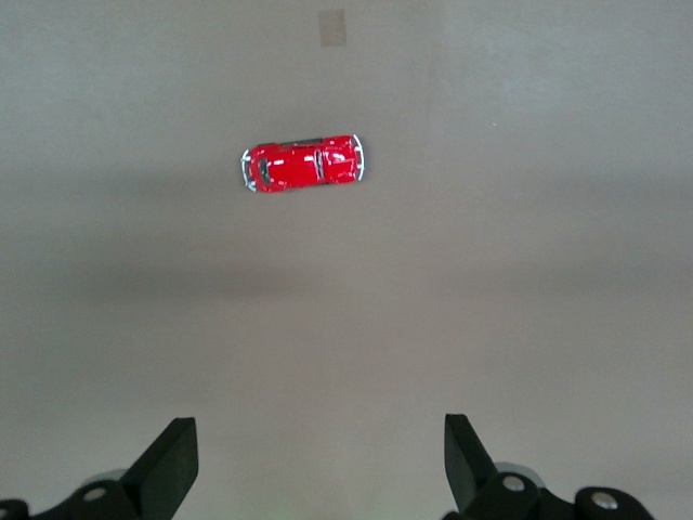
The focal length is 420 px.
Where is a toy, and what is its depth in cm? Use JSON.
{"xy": [301, 164], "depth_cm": 39.5}
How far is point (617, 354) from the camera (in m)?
0.513
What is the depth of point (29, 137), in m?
0.398
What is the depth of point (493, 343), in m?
0.499
